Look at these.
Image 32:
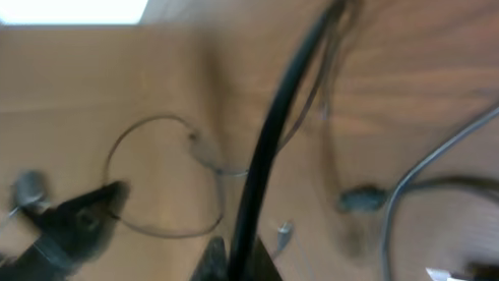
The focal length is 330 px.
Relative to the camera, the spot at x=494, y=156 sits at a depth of 163 mm.
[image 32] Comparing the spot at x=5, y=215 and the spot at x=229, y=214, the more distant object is the spot at x=5, y=215.
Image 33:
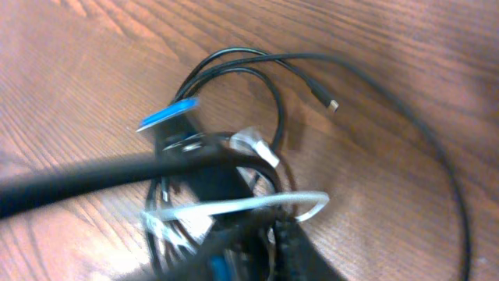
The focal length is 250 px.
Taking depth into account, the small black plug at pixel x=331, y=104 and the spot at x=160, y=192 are 161 mm apart.
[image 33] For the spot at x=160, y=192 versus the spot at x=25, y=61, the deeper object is the spot at x=25, y=61.
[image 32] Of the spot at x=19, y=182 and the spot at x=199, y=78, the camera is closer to the spot at x=19, y=182.
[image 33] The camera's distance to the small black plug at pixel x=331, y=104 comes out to 191 mm.
